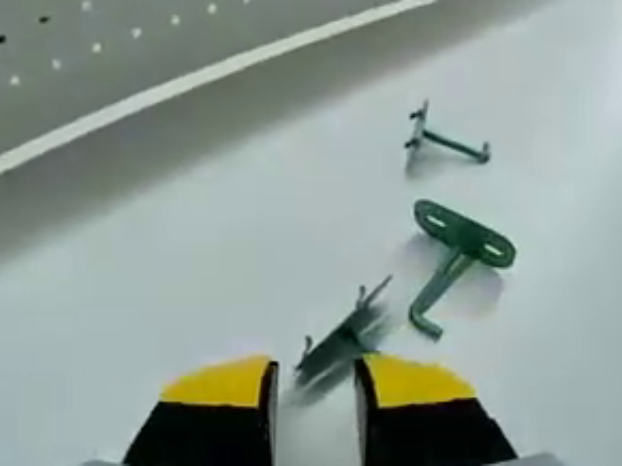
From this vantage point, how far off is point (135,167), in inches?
8.8 in

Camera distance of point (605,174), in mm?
202 mm

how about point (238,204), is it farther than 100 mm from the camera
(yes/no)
yes

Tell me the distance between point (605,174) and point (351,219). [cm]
14.1 cm

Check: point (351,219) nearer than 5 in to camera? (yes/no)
no

